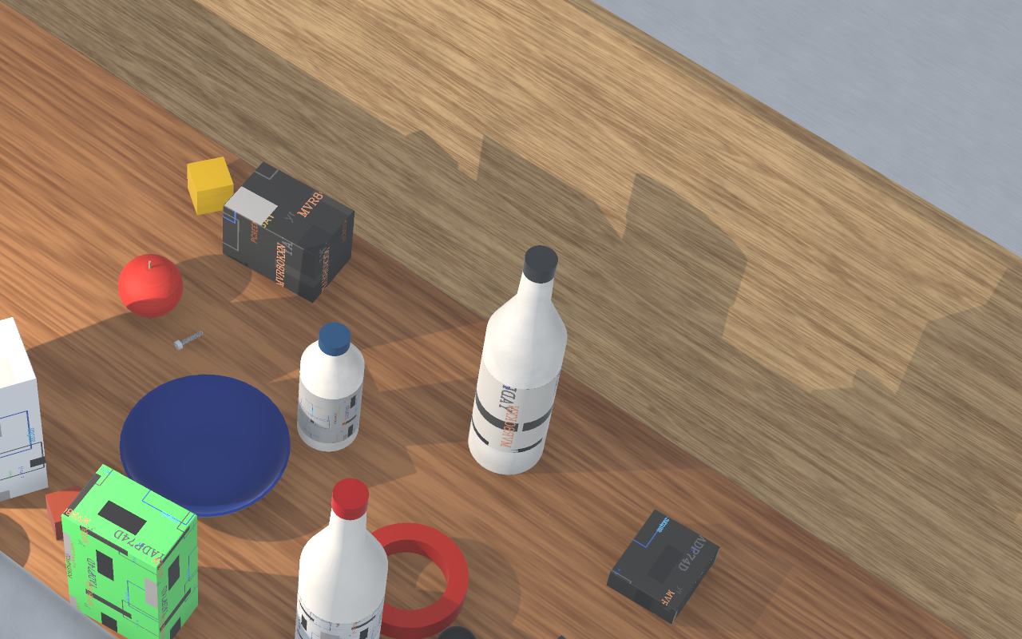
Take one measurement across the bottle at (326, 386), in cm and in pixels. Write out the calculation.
Physical size ~ 5.9 cm
Edge pixels: (299, 384), (361, 389)
Apparent size = sqrt((361 - 299)**2 + (389 - 384)**2) = 62 px
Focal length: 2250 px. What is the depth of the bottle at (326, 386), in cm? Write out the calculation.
Depth = focal length * physical size / apparent size = 2250 * 5.9 / 62 = 214.1 cm
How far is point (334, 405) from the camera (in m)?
2.153
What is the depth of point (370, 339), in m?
2.303
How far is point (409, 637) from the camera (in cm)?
210.1
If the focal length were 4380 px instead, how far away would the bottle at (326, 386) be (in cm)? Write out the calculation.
Depth = focal length * physical size / apparent size = 4380 * 5.9 / 62 = 416.8 cm
